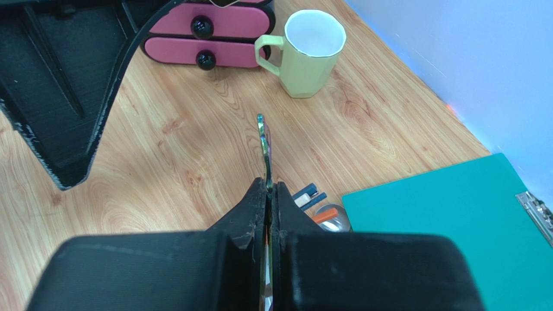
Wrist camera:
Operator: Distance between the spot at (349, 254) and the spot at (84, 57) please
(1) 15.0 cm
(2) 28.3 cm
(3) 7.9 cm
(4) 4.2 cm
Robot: (1) 15.0 cm
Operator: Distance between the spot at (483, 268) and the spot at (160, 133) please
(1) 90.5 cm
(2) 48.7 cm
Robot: (2) 48.7 cm
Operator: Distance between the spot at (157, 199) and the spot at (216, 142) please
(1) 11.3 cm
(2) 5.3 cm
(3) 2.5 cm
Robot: (1) 11.3 cm
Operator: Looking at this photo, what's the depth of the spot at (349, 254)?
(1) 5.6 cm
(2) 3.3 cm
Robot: (2) 3.3 cm
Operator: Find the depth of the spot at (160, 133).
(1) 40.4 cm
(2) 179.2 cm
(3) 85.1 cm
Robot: (1) 40.4 cm
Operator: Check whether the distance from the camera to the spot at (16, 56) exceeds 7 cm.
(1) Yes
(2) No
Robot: (1) Yes
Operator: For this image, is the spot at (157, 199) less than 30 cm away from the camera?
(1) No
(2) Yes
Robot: (1) No
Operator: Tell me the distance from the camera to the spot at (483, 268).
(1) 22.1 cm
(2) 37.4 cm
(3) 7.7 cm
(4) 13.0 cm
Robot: (2) 37.4 cm
